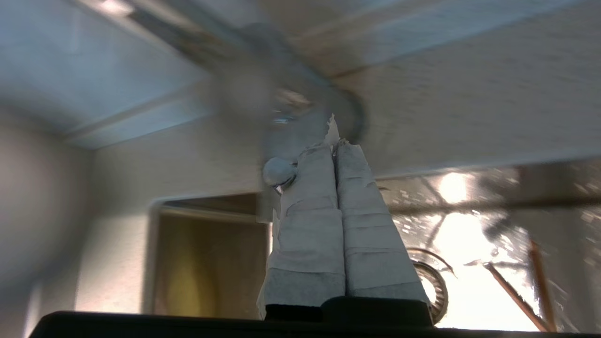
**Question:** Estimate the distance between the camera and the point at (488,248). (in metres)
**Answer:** 0.353 m

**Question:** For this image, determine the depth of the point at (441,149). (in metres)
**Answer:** 0.204 m

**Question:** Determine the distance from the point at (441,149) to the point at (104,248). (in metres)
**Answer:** 0.435 m

